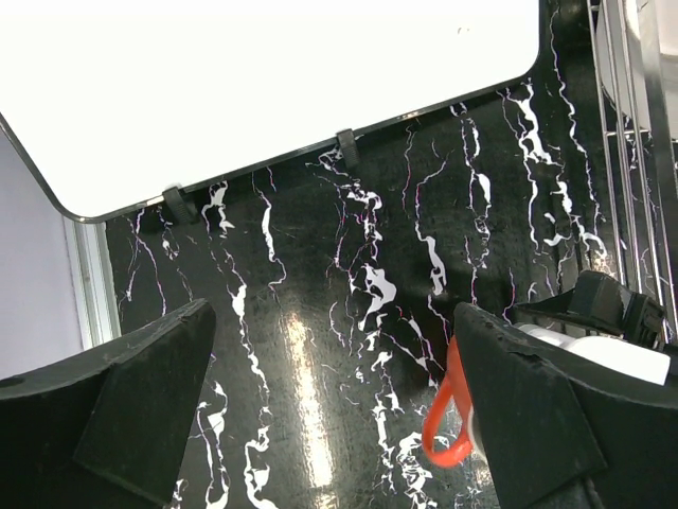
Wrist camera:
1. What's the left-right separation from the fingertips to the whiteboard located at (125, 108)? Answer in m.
Roughly 0.153 m to the left for the whiteboard located at (125, 108).
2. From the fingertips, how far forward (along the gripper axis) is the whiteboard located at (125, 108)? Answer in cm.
About 18.8 cm along the axis.
